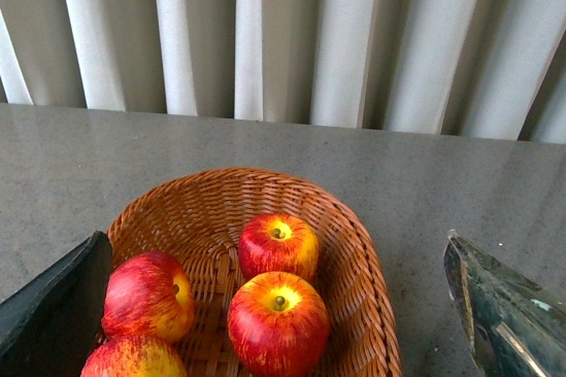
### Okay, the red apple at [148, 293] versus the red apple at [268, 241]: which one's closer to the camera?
red apple at [148, 293]

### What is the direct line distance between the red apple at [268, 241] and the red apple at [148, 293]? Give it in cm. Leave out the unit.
10.4

